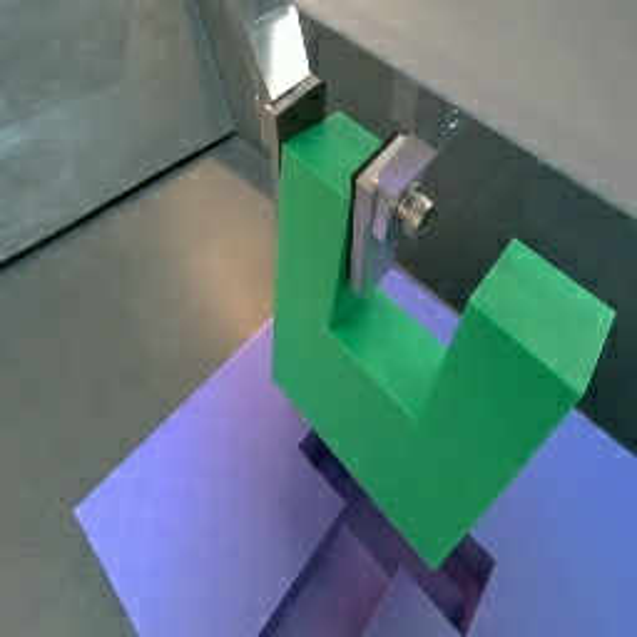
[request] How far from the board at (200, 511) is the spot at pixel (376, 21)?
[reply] ~18.0 cm
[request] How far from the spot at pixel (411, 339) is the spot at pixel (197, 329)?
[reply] ~21.6 cm
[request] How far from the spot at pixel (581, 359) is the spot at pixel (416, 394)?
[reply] ~5.4 cm
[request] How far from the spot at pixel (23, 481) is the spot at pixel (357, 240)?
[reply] ~25.8 cm
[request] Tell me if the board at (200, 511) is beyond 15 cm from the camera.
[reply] Yep
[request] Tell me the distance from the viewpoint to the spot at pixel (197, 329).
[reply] ~32.2 cm
